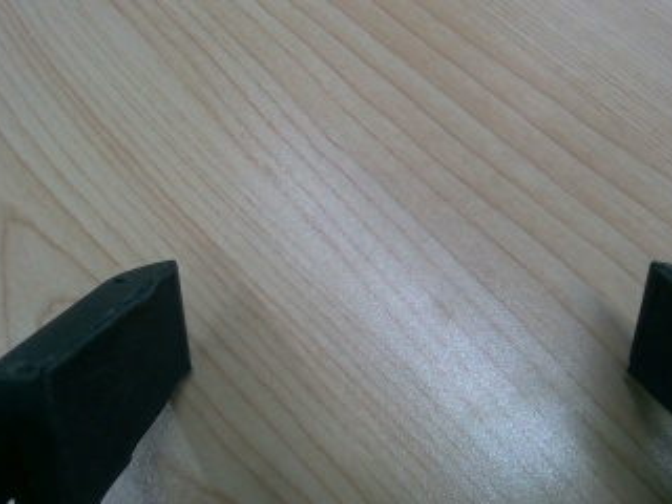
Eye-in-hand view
### Which of point [442, 292] and point [576, 68] is at the greater distance from the camera? Reply in plain English.
Checking point [442, 292] against point [576, 68], the farther from the camera turns out to be point [576, 68].

### Could you estimate how far point [473, 148] is from the camera, in millimetres? Reply in plain English.
Point [473, 148] appears at a camera distance of 119 mm.

### Find the depth of point [57, 154]. Measure in millimetres. Reply in plain English.
Seen from the camera, point [57, 154] lies at a depth of 126 mm.

